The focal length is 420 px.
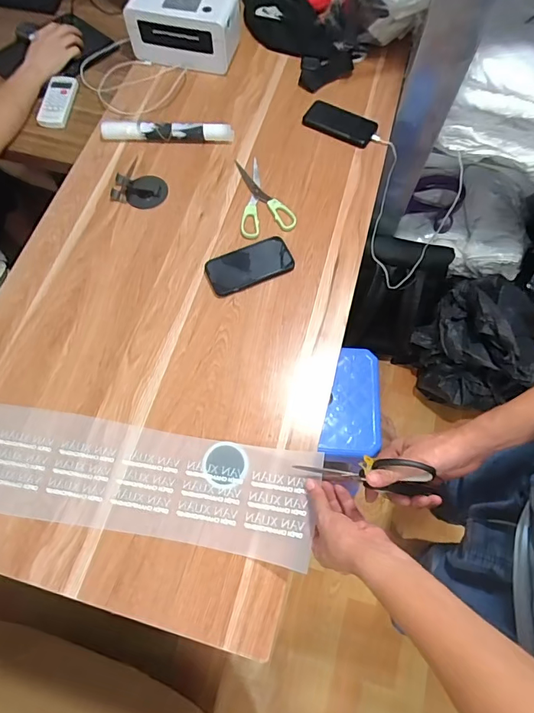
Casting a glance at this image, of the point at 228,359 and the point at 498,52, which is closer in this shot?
the point at 228,359

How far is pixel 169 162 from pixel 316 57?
1.414 feet

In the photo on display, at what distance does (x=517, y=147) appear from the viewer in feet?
2.958

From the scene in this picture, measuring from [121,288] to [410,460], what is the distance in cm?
54.7

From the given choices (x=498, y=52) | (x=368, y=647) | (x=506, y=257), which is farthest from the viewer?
(x=506, y=257)

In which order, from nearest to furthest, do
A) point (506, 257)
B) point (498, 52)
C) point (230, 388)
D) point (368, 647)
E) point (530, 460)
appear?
point (530, 460), point (230, 388), point (498, 52), point (368, 647), point (506, 257)

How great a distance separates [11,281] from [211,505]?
533mm

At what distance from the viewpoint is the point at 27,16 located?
1.000m

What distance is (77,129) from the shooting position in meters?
0.898

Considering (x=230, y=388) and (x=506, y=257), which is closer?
(x=230, y=388)

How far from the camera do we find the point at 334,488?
56.5 cm

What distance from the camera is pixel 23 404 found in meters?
0.651

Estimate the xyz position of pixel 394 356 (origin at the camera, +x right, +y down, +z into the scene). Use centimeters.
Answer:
(43.9, 0.1, 144.3)

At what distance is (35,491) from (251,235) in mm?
544

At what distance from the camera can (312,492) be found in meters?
0.556

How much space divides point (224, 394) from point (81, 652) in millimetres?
807

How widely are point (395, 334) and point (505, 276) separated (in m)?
0.384

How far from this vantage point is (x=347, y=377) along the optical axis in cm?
96.1

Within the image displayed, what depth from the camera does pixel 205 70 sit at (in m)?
0.941

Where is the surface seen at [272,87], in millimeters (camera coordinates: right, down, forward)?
(11, -577, 897)

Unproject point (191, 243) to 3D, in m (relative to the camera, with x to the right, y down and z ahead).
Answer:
(-0.138, -0.207, 0.765)

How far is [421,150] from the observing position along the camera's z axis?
3.210 feet

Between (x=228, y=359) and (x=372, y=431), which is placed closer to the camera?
(x=228, y=359)
